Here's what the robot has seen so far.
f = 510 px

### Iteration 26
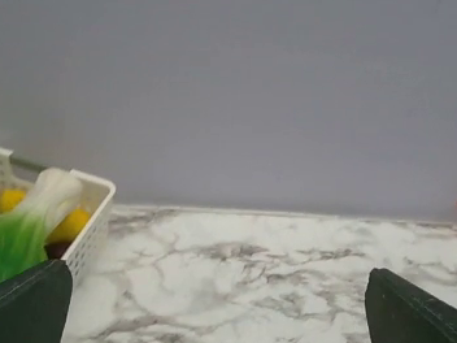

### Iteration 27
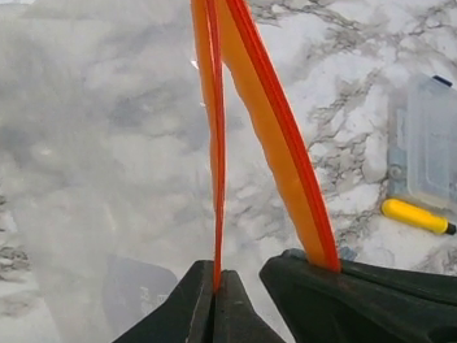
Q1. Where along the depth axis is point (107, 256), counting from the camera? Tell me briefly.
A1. Estimated at 14.5 inches.

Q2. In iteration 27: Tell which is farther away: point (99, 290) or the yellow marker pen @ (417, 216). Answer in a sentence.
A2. The yellow marker pen @ (417, 216) is deeper.

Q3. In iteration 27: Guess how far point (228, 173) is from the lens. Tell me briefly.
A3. 17.3 inches or so.

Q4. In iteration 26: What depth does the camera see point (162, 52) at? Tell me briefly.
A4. 23.6 inches.

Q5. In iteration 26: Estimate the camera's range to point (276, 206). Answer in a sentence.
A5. Its depth is about 30.1 inches.

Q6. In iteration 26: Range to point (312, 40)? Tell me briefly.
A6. 24.1 inches, roughly.

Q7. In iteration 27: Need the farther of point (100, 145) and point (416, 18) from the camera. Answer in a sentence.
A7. It's point (416, 18).

